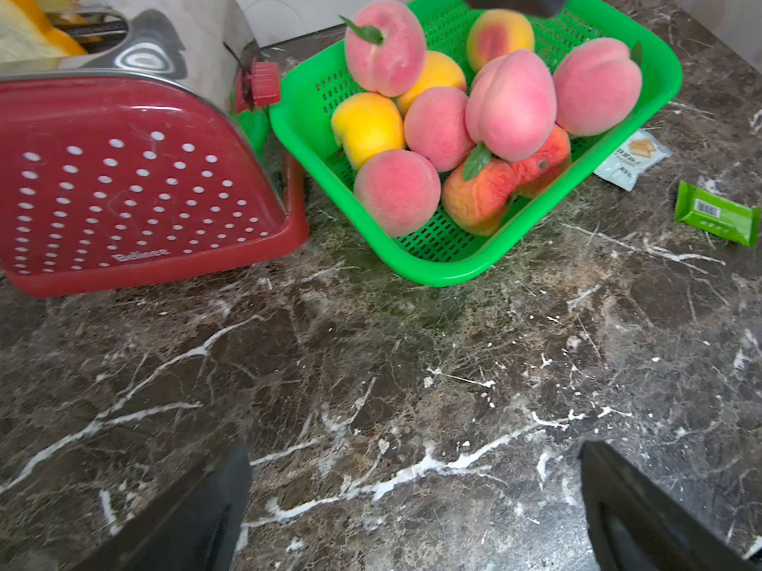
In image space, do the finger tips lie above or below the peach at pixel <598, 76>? In the image, the finger tips are below the peach at pixel <598, 76>.
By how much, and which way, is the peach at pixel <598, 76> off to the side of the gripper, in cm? 16 cm to the right to line up with the peach at pixel <598, 76>.
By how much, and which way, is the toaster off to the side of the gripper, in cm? 21 cm to the left to line up with the toaster.
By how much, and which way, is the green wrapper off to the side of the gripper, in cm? 32 cm to the right to line up with the green wrapper.
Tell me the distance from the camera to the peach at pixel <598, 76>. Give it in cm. Maybe 30 cm.
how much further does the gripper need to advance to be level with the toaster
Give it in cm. Still 17 cm.
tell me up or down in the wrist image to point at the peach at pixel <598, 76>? That's a move up.
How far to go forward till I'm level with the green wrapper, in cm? The green wrapper is 30 cm ahead.
